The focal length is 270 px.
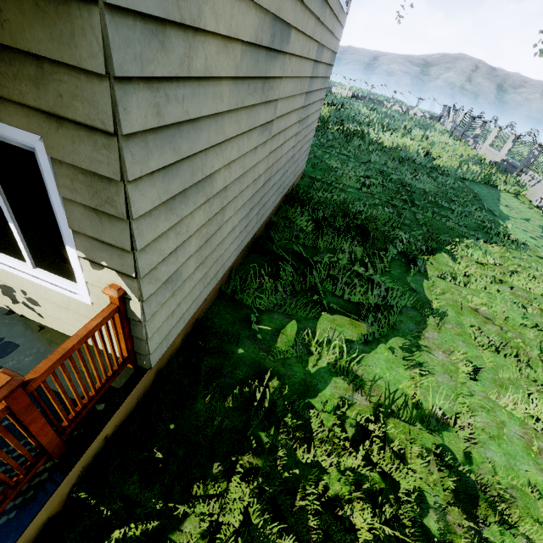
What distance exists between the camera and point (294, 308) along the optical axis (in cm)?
443

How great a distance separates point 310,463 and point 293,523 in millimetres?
546

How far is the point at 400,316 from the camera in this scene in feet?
15.8

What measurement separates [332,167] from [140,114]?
10.5 m

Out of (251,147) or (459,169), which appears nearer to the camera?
(251,147)

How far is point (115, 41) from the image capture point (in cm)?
120

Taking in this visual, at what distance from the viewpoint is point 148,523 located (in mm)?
2135

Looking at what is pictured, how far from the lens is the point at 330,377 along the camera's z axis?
3.59m

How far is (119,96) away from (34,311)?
263cm

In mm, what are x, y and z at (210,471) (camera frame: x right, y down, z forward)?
(-572, 1884, 2561)

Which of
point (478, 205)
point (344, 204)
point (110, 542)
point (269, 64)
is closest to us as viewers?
point (110, 542)

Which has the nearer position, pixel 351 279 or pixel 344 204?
pixel 351 279

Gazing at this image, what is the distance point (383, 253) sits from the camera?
6375 millimetres

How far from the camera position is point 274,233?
5.87 metres

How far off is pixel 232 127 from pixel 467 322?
5286 millimetres

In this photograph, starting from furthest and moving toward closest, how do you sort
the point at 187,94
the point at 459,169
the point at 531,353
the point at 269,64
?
the point at 459,169 > the point at 531,353 > the point at 269,64 > the point at 187,94

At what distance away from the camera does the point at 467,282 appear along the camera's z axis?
606 cm

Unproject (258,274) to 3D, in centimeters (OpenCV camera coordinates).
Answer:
(-22, 5, 459)

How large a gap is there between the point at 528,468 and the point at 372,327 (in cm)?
230

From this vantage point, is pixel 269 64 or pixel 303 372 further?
pixel 303 372

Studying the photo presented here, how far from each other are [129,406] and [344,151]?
13780 millimetres

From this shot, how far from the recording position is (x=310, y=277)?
194 inches

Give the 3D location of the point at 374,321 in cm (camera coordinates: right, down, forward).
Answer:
(174, 85, 458)
